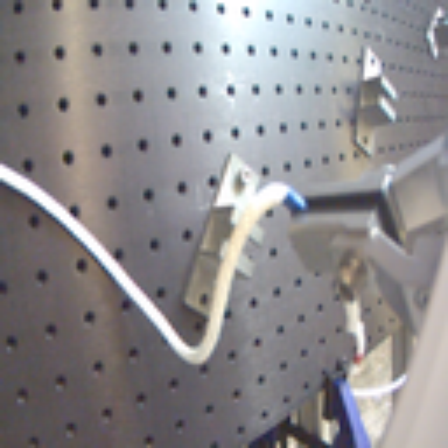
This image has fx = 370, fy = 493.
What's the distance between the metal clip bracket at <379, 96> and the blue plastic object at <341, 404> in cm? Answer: Roughly 23.6 cm
